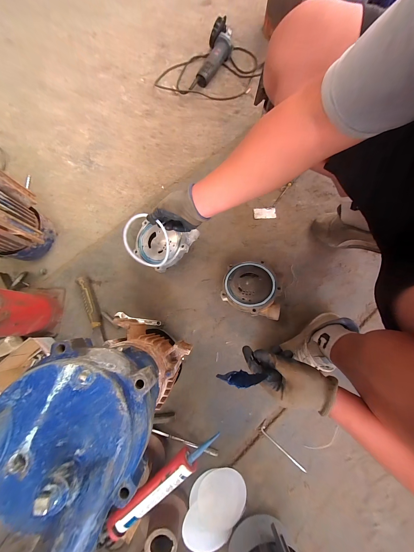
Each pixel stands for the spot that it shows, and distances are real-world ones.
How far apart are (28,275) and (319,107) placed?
2.876 feet

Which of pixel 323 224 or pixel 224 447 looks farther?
pixel 323 224

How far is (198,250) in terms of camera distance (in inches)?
27.93

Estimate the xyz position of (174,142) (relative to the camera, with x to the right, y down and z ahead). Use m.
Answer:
(-0.131, -0.538, 0.833)

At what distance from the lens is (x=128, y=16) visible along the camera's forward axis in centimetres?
105.0

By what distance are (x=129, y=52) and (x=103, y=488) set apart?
1.478 m

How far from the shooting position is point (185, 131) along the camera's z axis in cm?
84.7

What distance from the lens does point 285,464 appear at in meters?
0.574

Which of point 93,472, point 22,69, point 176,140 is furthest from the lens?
point 22,69

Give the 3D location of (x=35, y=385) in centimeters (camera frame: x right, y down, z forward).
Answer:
(-17.2, 11.1, 20.8)

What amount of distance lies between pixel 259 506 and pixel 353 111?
850 mm

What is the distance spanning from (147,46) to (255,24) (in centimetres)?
55.9

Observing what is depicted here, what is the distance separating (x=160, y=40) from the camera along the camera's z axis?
0.976 m

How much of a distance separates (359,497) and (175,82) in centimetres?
163.5

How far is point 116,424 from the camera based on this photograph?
0.202 m

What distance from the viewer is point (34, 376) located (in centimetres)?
21.0

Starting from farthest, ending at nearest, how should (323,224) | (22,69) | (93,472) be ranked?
(22,69) → (323,224) → (93,472)

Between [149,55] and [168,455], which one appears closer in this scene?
[168,455]

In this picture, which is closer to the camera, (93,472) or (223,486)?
(93,472)

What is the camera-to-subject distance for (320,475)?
57.8 centimetres

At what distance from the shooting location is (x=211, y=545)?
0.521m

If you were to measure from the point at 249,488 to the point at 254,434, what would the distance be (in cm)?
12.3

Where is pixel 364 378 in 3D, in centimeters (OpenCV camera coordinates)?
(25.3, 16.6, 33.2)
